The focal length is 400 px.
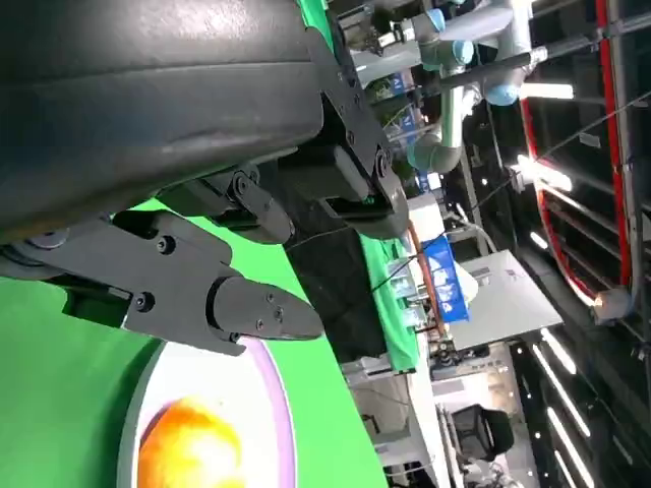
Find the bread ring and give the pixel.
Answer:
(188, 447)

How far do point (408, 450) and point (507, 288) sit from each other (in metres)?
0.68

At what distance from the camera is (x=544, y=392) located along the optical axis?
5.41m

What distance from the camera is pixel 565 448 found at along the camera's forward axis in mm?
5174

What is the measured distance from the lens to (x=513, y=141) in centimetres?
576.5

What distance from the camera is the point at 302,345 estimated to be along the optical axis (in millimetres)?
536

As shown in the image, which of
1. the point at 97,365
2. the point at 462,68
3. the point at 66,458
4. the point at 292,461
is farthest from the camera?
the point at 462,68

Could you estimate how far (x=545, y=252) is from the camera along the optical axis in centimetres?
608.8

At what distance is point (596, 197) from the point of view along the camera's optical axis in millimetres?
5070

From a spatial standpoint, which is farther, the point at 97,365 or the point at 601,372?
the point at 601,372

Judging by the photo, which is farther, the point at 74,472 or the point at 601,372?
the point at 601,372

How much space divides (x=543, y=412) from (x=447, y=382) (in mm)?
1297

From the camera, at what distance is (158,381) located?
0.25 metres

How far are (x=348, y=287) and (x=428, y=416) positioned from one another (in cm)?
66.5

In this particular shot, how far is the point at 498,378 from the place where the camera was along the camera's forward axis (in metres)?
5.52

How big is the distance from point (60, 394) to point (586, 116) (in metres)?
6.17

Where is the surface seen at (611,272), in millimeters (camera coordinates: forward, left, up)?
(4992, -3535, -347)

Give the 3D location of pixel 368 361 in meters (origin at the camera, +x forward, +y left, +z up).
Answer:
(1.063, -0.100, -0.309)
